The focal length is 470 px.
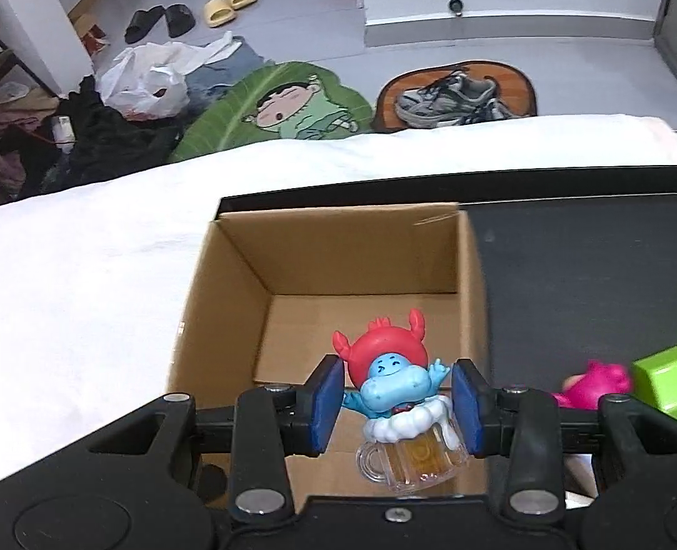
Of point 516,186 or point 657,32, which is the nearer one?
point 516,186

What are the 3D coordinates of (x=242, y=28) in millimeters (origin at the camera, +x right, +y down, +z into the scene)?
(-370, -881, 1500)

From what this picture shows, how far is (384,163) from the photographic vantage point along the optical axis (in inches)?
16.02

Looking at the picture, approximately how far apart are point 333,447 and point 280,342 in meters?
0.087

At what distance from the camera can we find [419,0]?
1162 millimetres

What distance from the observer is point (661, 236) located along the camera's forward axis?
303 millimetres

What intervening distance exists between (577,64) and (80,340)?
133.1 cm

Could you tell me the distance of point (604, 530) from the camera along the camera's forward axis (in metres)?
0.045

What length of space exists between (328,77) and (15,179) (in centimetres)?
109.9

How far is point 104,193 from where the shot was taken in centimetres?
48.0

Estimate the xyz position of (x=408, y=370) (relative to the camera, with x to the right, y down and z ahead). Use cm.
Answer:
(2.0, 2.8, 13.5)

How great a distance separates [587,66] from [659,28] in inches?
13.07

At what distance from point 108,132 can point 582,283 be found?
120.1 centimetres

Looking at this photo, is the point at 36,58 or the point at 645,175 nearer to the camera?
the point at 645,175

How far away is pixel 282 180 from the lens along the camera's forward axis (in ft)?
1.391

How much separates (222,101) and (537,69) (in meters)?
0.903

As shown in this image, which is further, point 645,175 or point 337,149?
point 337,149

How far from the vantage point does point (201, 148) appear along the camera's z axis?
1184mm

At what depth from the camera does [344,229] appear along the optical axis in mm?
277

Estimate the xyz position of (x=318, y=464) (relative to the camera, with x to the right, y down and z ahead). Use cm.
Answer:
(-1.5, 12.2, 28.5)

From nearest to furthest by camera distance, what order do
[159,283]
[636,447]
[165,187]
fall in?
[636,447] → [159,283] → [165,187]

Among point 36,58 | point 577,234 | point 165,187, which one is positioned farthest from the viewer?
point 36,58

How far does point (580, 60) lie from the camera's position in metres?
1.103
